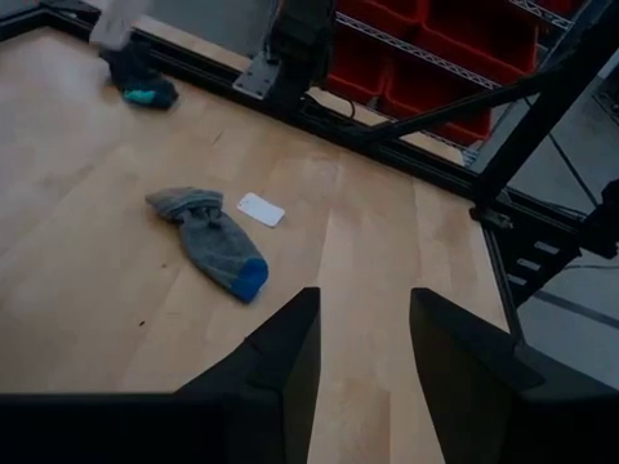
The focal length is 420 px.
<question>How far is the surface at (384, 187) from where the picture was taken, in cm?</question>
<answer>62.8 centimetres</answer>
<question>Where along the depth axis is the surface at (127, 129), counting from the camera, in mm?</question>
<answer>513 millimetres</answer>
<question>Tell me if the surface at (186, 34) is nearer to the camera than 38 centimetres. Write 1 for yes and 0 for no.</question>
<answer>0</answer>
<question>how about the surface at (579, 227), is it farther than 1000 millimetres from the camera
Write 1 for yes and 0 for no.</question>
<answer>0</answer>
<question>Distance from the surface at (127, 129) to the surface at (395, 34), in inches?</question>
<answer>63.4 inches</answer>
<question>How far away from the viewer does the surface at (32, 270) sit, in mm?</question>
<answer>341 millimetres</answer>
